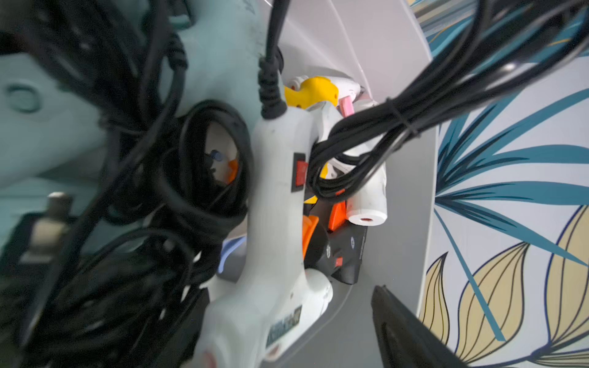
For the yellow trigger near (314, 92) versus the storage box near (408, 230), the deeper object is the storage box.
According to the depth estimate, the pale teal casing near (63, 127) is 3 inches from the camera.
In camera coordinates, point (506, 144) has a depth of 11 inches.
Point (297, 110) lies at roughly 3 inches from the camera.
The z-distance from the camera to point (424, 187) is 10 inches.
